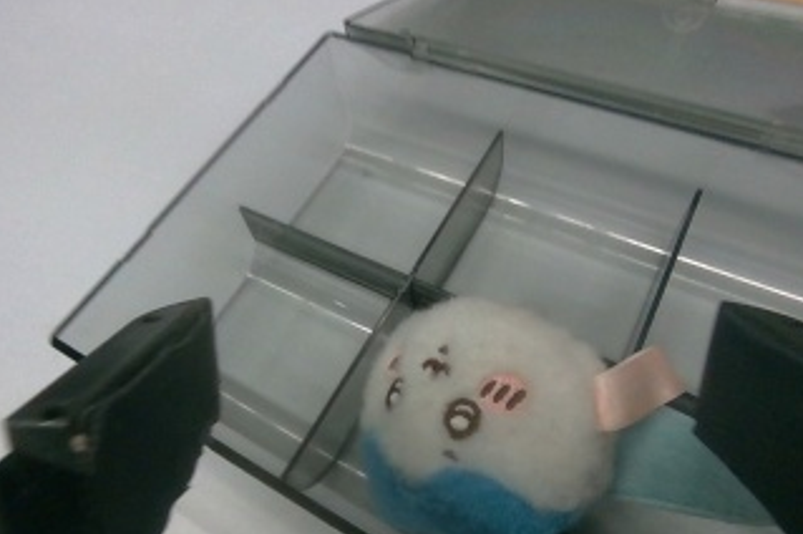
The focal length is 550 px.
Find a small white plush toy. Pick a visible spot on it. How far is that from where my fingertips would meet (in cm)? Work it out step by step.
Where the fingertips would meet: at (445, 328), depth ~ 11.2 cm
Small white plush toy: at (487, 421), depth ~ 10.5 cm
Ahead = object depth - fingertip depth = 10.5 - 11.2 = -0.7 cm
Right of the fingertips ~ 0.7 cm
Down from the fingertips ~ 1.7 cm
Straight-line distance = sqrt(ahead**2 + right**2 + down**2) = sqrt((-0.7)**2 + 0.7**2 + 1.7**2) = 2.0 cm
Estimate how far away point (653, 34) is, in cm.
22.1
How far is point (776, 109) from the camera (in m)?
0.194
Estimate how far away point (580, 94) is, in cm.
15.1
